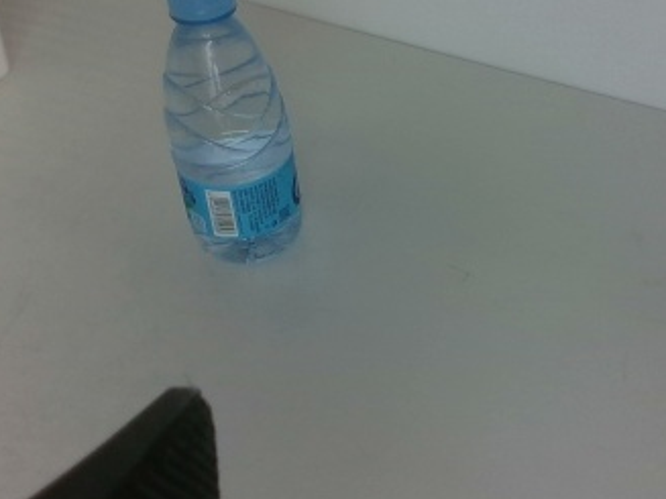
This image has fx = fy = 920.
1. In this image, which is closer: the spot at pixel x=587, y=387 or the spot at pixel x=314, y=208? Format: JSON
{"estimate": "spot at pixel x=587, y=387"}
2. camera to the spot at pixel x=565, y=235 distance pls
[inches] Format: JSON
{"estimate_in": 21.4}
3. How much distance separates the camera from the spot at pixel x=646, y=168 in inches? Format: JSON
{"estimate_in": 23.0}
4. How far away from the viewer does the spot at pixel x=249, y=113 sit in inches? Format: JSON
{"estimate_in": 18.8}
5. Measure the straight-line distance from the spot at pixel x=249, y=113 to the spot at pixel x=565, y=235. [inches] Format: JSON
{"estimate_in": 8.0}
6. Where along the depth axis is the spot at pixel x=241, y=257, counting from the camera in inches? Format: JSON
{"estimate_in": 21.2}
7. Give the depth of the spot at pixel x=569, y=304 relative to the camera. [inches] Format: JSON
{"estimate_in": 19.7}
